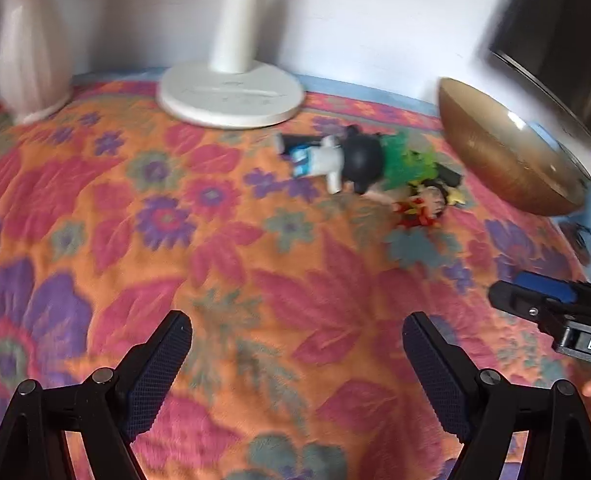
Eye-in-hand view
**Estimate how far from the lens the spot at x=466, y=265 is.
A. 82.8 centimeters
B. 11.0 centimeters
C. 21.5 centimeters
D. 42.2 centimeters**
C

**Say the depth of the spot at x=239, y=190.
A. 20.3 centimeters
B. 14.3 centimeters**
A

**How far does the spot at x=239, y=190 sit from the spot at x=496, y=33?
A. 96.6 centimeters
B. 211.4 centimeters
C. 20.2 centimeters
D. 44.1 centimeters**
D

